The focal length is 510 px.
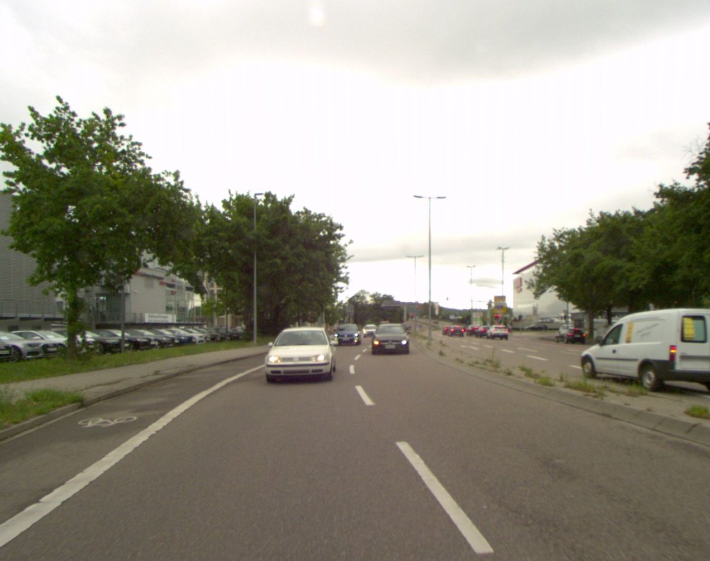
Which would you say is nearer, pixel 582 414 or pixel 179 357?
pixel 582 414

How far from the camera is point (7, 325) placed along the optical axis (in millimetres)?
38888

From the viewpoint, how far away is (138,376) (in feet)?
51.2

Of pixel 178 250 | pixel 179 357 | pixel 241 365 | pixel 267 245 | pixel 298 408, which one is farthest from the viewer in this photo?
pixel 267 245

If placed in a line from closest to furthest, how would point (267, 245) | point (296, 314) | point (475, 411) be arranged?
point (475, 411), point (267, 245), point (296, 314)

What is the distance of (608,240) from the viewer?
47.1m

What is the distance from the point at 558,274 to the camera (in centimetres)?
5403

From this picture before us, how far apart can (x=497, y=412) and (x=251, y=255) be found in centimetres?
3061

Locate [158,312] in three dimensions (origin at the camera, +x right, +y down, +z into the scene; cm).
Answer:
(-2361, 399, 6216)

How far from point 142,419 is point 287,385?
4779mm

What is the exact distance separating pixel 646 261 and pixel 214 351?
32.4m

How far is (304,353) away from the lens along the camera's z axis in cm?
1319

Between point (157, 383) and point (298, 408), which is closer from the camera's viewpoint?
point (298, 408)

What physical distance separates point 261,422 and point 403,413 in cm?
247

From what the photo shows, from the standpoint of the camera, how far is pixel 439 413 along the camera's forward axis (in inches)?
341

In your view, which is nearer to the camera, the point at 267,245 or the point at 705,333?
the point at 705,333

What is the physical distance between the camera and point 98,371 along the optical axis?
16.3 metres

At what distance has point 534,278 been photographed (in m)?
61.3

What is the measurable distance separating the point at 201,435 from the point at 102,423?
2413 mm

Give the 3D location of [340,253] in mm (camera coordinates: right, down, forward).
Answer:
(-1254, -2359, 47897)

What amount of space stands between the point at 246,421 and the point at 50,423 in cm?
335

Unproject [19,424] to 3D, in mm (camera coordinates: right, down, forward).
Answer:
(-5308, 2311, 8044)

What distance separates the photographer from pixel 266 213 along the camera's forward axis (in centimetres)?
3532
